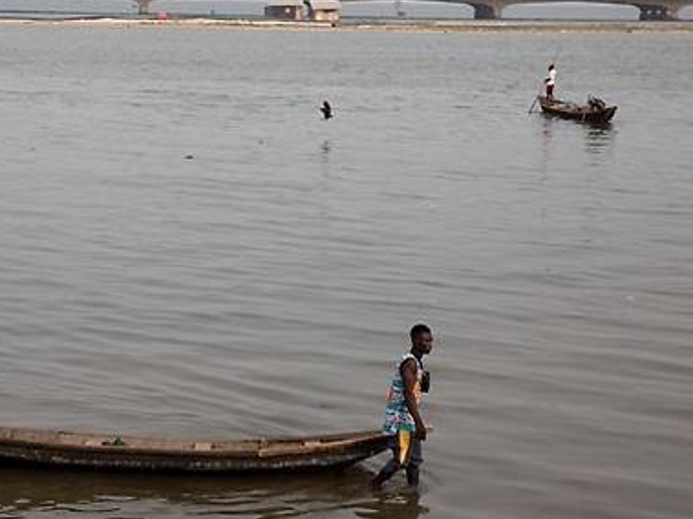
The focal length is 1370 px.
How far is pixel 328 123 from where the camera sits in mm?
52061

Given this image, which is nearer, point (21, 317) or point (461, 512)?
point (461, 512)

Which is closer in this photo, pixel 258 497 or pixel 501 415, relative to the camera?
pixel 258 497

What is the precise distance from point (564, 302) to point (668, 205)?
11.0 meters

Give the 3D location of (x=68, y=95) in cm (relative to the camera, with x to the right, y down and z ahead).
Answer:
(-1300, -767, 6333)

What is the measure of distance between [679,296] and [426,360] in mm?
5781

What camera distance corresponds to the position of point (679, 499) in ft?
43.9

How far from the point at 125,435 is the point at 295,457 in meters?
1.88

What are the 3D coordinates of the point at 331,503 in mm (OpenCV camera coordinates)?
(-140, 2322, 13030)

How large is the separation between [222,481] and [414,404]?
2.01 m

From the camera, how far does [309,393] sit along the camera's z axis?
1617cm

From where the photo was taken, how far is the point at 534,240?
26.4 meters

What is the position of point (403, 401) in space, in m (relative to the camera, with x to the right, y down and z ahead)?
(0.53, 1.34, 13.00)

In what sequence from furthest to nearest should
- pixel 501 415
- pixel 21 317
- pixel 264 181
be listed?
pixel 264 181 → pixel 21 317 → pixel 501 415

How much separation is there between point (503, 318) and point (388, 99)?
156ft

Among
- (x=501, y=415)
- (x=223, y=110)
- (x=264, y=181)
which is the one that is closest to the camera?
(x=501, y=415)

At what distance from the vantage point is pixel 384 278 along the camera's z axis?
886 inches

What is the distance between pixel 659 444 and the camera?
14.8 m

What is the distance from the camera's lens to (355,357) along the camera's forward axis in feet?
58.1

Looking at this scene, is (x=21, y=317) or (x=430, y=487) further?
(x=21, y=317)

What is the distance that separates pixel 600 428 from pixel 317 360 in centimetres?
389

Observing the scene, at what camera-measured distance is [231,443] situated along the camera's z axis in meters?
13.1

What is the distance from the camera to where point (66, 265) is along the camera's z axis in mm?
22693
